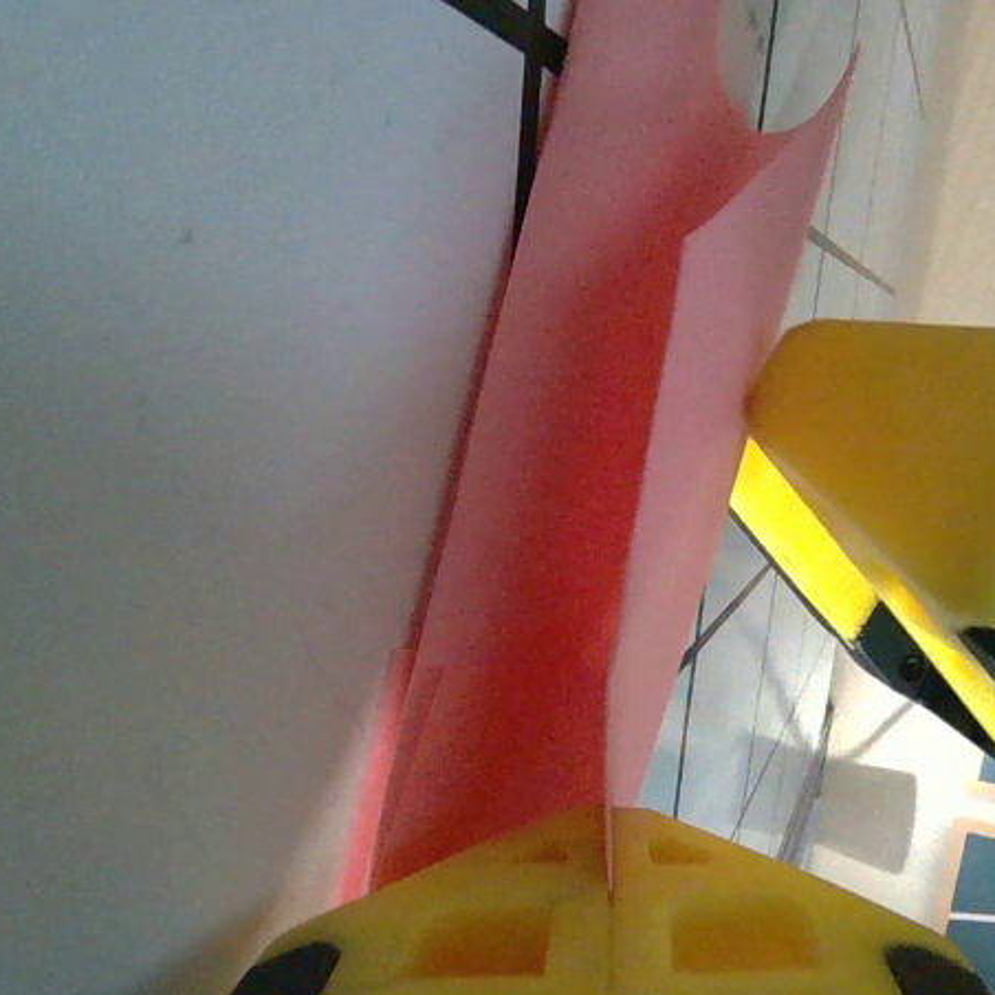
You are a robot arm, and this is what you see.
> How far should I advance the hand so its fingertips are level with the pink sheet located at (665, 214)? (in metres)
0.044
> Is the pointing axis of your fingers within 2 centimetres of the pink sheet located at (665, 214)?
nope
